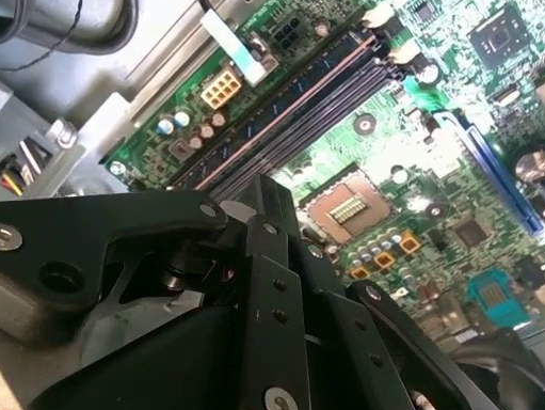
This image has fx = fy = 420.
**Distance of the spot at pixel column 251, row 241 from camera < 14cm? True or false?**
true

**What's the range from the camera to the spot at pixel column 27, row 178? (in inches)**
Depth: 8.0in.

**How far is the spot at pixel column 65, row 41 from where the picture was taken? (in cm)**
Close to 20.0cm.

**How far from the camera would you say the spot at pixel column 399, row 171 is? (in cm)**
The spot at pixel column 399, row 171 sits about 24.3cm away.

